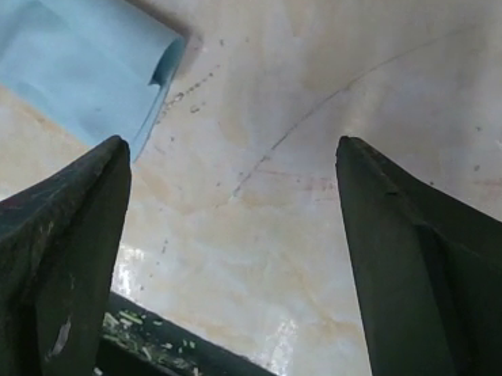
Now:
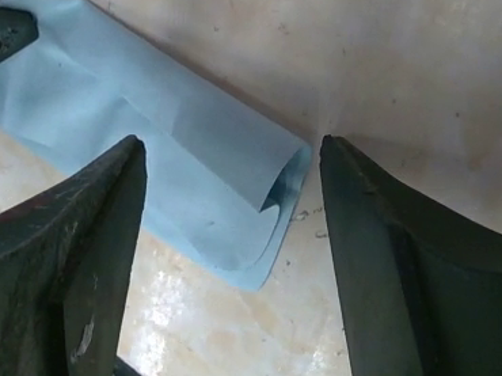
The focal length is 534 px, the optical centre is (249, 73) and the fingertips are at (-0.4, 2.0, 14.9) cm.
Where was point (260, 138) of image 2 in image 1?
[146, 30]
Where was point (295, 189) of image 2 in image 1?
[169, 74]
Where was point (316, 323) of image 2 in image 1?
[198, 184]
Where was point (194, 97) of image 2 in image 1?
[95, 0]
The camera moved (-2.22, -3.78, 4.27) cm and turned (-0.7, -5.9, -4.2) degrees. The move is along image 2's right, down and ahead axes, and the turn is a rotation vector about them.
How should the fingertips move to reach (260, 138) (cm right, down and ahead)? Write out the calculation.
Match in image 1: (146, 30)
Lens distortion: small
With the camera's turn undone = (146, 30) rotated by (0.7, 5.9, 4.2) degrees = (206, 19)
Shift in y = 19 - 138 = -119 px
Pixels from centre = 19 - 73 = -54 px
Depth = (focal length * move down - pixels from centre * move ahead) / shift = (534 * (-3.78) - (-54) * 4.27) / (-119) = (-2018.52 - (-230.58)) / (-119) = -1787.94 / (-119) = 15.0 cm
Right of the camera = (x - centre x) * depth / focal length = (260 - 249) * 15.0 / 534 = 0.3 cm
Down from the camera = (y - centre y) * depth / focal length = (138 - 73) * 15.0 / 534 = 1.8 cm
Offset = (right, down, depth) - fingertips = (0.3, 1.8, 15.0) - (-0.4, 2.0, 14.9) = (0.7, -0.2, 0.1) cm
Between the fingers? yes
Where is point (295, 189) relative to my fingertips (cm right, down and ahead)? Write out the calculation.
Match in image 1: (169, 74)
Lens distortion: small
With the camera's turn undone = (169, 74) rotated by (0.7, 5.9, 4.2) degrees = (225, 64)
Shift in y = 64 - 189 = -125 px
Pixels from centre = 64 - 73 = -9 px
Depth = (focal length * move down - pixels from centre * move ahead) / shift = (534 * (-3.78) - (-9) * 4.27) / (-125) = (-2018.52 - (-38.43)) / (-125) = -1980.09 / (-125) = 15.8 cm
Right of the camera = (x - centre x) * depth / focal length = (295 - 249) * 15.8 / 534 = 1.4 cm
Down from the camera = (y - centre y) * depth / focal length = (189 - 73) * 15.8 / 534 = 3.4 cm
Offset = (right, down, depth) - fingertips = (1.4, 3.4, 15.8) - (-0.4, 2.0, 14.9) = (1.8, 1.4, 0.9) cm
Between the fingers? maybe
